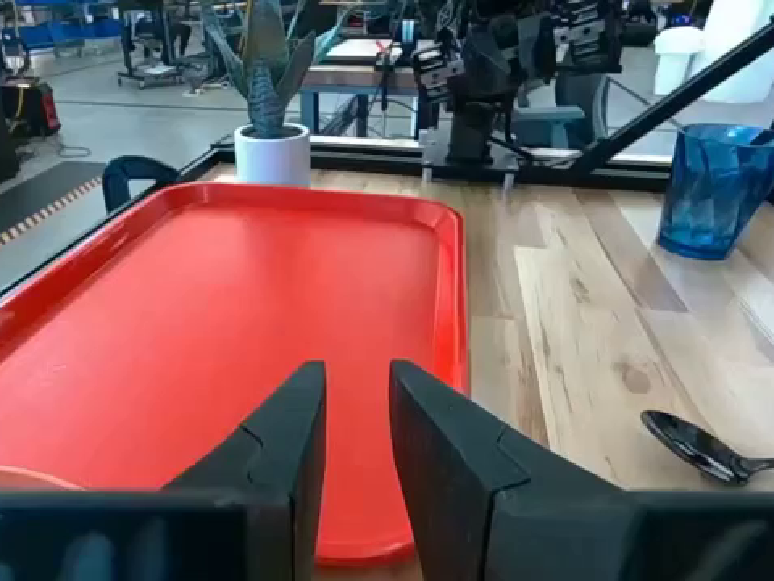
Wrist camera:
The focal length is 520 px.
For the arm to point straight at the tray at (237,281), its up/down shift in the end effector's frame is 9.6 cm down.
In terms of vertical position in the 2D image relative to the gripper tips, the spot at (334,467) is further down.
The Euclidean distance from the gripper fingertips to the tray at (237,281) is 37.8 cm.
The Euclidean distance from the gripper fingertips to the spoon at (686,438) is 26.8 cm.
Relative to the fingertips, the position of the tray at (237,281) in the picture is higher.
